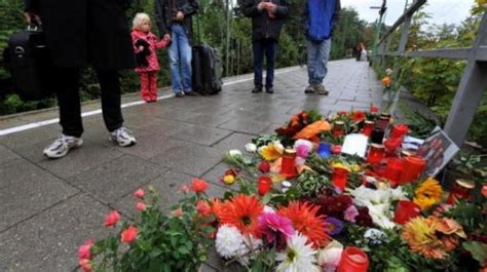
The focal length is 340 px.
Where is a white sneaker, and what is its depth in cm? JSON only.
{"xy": [62, 146], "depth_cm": 192.2}
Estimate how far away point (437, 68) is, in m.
2.848
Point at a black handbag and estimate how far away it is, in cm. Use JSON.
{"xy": [29, 64], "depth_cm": 173.9}
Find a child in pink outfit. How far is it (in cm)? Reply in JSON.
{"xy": [147, 55], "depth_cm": 353.3}
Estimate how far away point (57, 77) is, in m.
1.879
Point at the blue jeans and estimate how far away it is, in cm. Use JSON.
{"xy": [180, 60], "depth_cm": 396.5}
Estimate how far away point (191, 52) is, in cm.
403.0
